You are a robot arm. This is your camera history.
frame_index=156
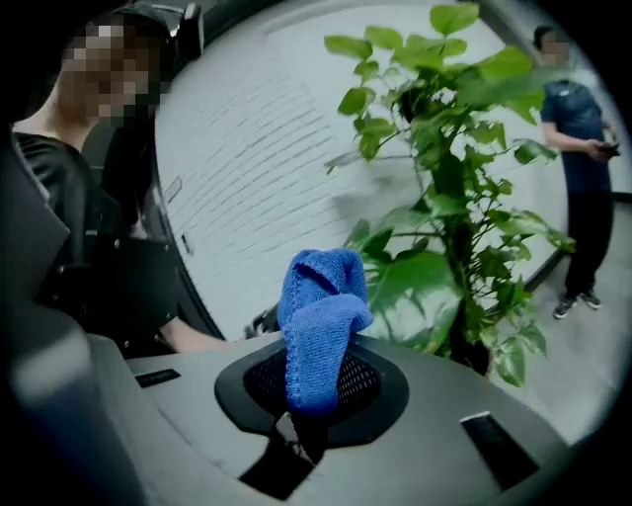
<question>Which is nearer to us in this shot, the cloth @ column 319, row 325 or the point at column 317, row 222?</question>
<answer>The cloth @ column 319, row 325 is the nearer one.</answer>
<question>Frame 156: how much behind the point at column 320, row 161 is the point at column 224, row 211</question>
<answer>Just about 0.171 m.</answer>
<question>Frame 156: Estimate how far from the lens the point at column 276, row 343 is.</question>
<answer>Somewhere near 0.076 m.</answer>
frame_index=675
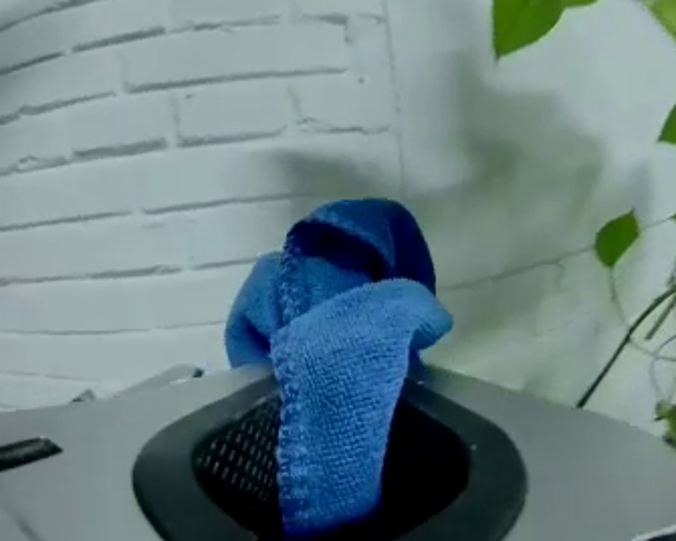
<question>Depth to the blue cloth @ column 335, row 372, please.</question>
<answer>Looks like 0.081 m.</answer>
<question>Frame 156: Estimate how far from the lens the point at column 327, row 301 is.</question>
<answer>Roughly 0.083 m.</answer>
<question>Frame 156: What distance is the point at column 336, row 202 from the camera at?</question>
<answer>Around 0.731 m.</answer>
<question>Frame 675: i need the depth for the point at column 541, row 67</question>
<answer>Somewhere near 0.327 m.</answer>
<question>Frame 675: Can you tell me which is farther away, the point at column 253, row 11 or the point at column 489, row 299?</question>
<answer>The point at column 489, row 299 sits farther back.</answer>
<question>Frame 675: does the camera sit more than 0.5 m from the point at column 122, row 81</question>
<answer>Nope.</answer>
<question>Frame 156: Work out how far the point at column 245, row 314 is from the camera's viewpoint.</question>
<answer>The depth is 1.032 m.</answer>
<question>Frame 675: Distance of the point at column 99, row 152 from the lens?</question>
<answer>Close to 0.269 m.</answer>
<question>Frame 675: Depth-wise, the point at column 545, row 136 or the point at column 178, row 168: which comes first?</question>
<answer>The point at column 178, row 168 is closest.</answer>
